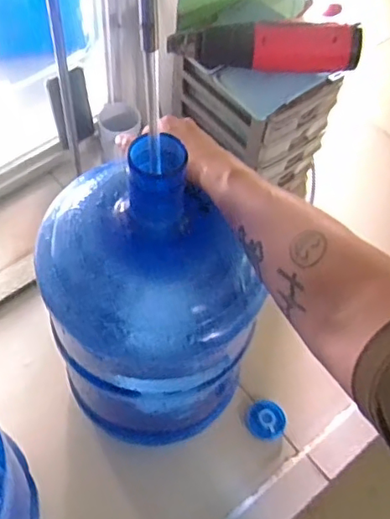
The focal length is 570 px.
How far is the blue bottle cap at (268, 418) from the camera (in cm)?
84.3
